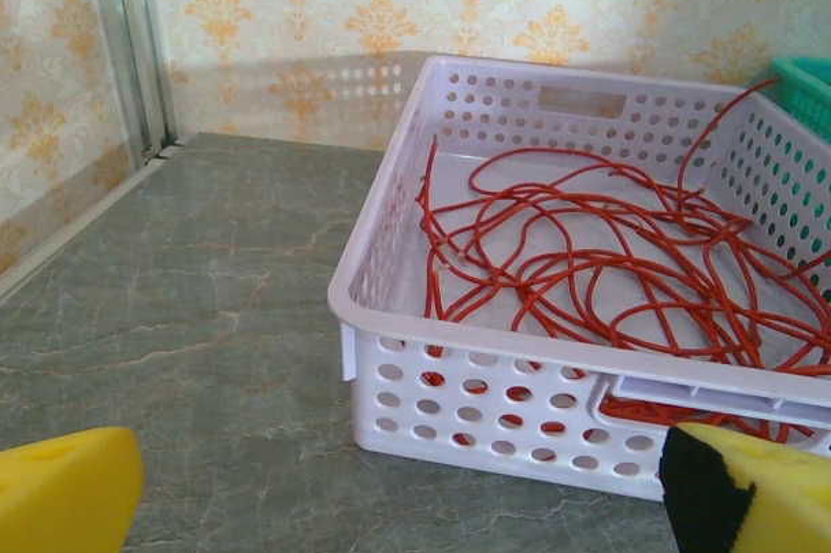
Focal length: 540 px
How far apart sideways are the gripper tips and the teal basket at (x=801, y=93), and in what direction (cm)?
Estimate: 27.9 cm right.
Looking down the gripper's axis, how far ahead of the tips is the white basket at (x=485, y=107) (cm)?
About 37.0 cm, forward only.
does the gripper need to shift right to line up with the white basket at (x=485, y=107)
yes
